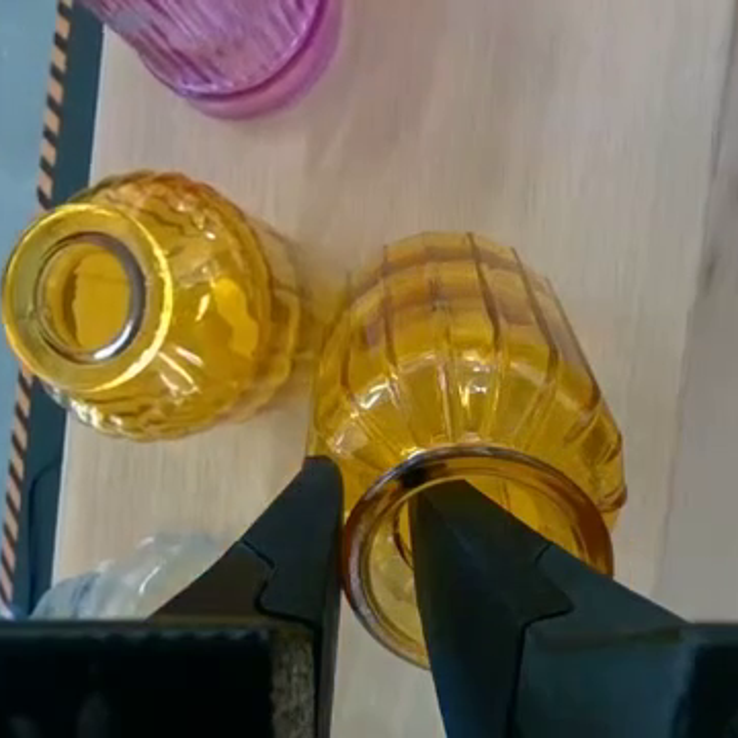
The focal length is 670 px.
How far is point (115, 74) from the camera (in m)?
0.227
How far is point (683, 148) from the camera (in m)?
0.186
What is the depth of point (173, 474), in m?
0.224
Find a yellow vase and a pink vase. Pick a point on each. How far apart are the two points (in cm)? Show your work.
Yellow vase: at (150, 294), depth ≈ 12.6 cm
Pink vase: at (238, 52), depth ≈ 18.2 cm
Gap across the image ≈ 7.4 cm
Depth gap = 18.2 - 12.6 = 5.6 cm
Straight-line distance = √(gap across the image² + depth gap²) = √(7.4² + 5.6²) = 9.3 cm
